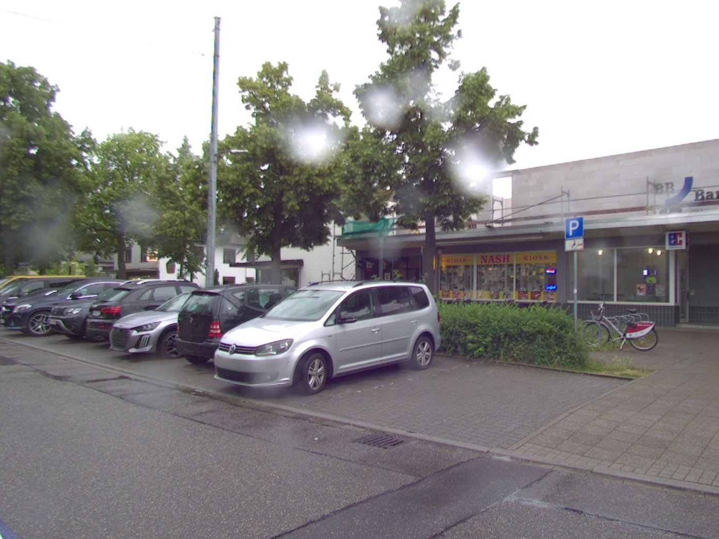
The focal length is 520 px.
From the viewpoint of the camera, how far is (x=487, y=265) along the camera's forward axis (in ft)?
75.7

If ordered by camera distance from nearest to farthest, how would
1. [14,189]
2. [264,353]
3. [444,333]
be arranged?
[264,353] < [444,333] < [14,189]

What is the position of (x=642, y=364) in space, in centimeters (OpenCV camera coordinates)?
(556, 181, 973)

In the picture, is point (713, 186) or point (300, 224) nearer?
point (713, 186)

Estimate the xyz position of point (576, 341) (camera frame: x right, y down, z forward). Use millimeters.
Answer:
(4181, 1358, 9654)

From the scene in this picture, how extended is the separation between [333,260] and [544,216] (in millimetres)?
18146

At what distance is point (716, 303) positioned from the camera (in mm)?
17730

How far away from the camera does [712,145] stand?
1647 centimetres

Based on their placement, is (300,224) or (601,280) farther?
(300,224)

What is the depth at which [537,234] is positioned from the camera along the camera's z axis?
19875mm

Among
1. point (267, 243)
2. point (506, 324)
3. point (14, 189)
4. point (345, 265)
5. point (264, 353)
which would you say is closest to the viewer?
point (264, 353)

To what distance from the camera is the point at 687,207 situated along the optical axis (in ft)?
55.1

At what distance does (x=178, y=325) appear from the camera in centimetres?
1004

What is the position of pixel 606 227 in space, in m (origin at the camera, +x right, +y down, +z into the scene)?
(8.77, -1.46, 17.74)

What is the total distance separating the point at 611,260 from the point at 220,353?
1970cm

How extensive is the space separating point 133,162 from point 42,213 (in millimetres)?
7358

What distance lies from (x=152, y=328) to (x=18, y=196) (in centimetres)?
2139

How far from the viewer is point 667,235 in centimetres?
1685

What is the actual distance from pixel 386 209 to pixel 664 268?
12.1 meters

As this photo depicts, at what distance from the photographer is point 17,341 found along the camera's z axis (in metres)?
15.9

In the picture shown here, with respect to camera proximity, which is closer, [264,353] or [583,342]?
[264,353]

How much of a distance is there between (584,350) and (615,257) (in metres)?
10.9

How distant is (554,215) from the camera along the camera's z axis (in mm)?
19454
